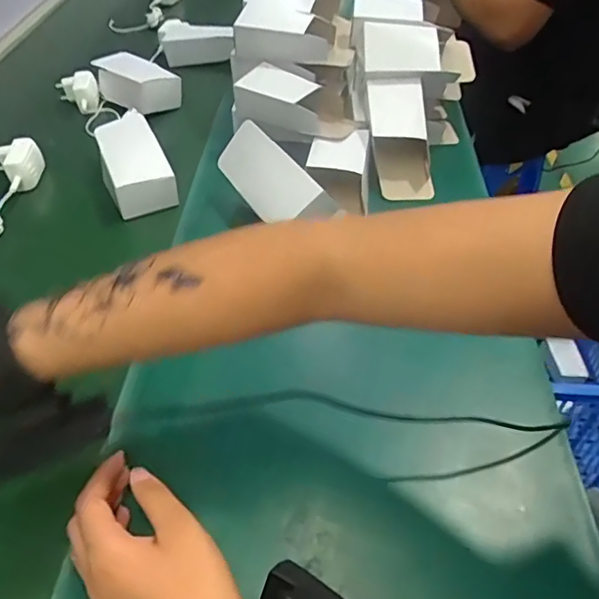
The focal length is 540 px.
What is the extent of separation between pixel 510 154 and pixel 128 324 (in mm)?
1100

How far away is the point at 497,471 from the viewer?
15.30 inches

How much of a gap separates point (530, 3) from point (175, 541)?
0.969m

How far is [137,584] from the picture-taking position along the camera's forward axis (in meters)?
0.282

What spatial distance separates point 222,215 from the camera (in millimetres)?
590

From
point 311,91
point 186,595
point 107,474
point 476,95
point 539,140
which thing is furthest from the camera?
point 539,140

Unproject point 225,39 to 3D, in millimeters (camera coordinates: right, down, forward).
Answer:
(-112, -391, 809)

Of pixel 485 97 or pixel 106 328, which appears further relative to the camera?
pixel 485 97

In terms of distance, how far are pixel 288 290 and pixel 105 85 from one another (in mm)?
633

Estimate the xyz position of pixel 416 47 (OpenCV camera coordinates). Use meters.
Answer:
(0.146, -0.315, 0.672)

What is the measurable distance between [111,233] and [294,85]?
289mm

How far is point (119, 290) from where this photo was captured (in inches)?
11.44

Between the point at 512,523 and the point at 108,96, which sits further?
the point at 108,96

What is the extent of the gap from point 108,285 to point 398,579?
25.5 centimetres

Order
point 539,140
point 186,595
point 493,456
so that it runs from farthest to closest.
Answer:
1. point 539,140
2. point 493,456
3. point 186,595

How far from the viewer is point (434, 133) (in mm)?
688

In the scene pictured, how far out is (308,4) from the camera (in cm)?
74.3

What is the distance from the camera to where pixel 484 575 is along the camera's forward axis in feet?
1.135

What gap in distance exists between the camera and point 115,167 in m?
0.596

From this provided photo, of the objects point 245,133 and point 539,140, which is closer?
point 245,133

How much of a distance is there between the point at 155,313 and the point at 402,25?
51.5 cm

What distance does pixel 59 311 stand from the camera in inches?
11.22

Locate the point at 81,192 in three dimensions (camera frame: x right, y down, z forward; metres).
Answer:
(-0.252, -0.124, 0.624)
